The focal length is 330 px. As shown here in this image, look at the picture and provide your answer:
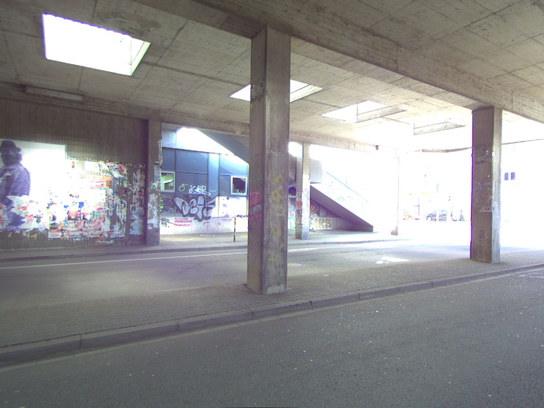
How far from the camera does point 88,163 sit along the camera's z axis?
11.2 meters

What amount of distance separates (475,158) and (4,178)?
1377 cm

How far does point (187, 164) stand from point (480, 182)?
12449 millimetres

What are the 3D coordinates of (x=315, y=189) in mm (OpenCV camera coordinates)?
(2468, -814, 19232)

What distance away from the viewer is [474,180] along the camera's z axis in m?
9.39

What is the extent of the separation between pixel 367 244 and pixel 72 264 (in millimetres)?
10335

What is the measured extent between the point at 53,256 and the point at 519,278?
11869mm

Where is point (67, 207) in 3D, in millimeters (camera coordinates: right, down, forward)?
(-6763, 102, 10886)

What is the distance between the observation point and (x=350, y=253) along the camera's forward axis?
1090 cm

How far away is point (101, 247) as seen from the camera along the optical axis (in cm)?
1099

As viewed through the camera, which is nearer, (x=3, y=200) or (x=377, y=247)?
(x=3, y=200)

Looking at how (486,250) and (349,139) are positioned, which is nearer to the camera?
(486,250)

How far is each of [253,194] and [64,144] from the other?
8.66 meters

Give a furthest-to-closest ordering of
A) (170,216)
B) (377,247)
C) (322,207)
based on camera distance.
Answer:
(322,207) > (170,216) > (377,247)

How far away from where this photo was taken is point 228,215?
17907 mm

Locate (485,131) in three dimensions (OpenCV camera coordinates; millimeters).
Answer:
(5751, -1876, 9227)

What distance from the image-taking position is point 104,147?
11506mm

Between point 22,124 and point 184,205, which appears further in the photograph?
point 184,205

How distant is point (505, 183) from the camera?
44.1 metres

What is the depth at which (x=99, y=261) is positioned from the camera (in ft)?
28.2

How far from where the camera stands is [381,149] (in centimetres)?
1913

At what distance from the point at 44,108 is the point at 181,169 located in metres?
6.71

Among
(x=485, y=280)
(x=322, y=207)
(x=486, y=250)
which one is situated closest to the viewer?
(x=485, y=280)
